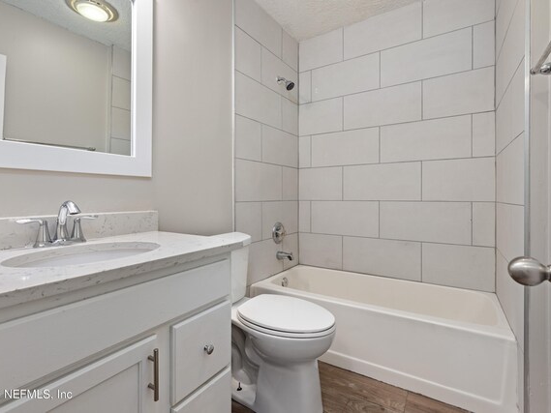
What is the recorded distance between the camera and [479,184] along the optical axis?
72.2 inches

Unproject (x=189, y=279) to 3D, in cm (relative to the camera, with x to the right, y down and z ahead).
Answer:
(-26, 22, 85)

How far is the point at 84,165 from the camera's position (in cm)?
110

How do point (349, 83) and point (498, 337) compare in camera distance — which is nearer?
point (498, 337)

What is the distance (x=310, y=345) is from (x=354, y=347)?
65cm

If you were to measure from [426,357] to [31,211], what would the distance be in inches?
74.0

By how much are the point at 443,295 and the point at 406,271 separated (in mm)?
274

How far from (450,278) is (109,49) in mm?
2361

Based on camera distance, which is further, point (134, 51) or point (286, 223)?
point (286, 223)

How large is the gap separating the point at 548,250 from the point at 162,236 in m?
1.41

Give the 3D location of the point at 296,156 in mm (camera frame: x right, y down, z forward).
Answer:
(191, -452, 2520)

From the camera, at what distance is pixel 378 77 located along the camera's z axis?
7.05 ft

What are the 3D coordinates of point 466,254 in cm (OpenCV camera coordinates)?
(128, 32, 188)

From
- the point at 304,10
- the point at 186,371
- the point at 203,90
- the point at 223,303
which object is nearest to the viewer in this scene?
the point at 186,371

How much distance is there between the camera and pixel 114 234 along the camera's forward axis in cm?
118

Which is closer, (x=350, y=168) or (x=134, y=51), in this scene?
(x=134, y=51)

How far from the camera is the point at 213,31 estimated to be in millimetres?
1699

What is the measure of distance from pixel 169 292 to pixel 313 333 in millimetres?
656

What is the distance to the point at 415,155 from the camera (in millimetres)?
2027

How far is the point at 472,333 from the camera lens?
1354 millimetres

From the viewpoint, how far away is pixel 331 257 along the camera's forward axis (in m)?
2.38

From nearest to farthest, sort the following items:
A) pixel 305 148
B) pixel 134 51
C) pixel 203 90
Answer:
1. pixel 134 51
2. pixel 203 90
3. pixel 305 148

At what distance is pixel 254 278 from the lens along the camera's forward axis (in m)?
1.99
